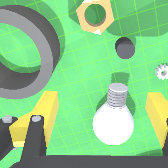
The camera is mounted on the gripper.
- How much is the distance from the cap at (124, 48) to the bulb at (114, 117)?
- 8.8 cm
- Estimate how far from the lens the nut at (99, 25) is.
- 21.4 cm
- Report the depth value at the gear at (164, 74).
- 25.3 cm
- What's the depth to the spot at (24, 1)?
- 22.6 cm
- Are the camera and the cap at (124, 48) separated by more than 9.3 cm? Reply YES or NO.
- YES
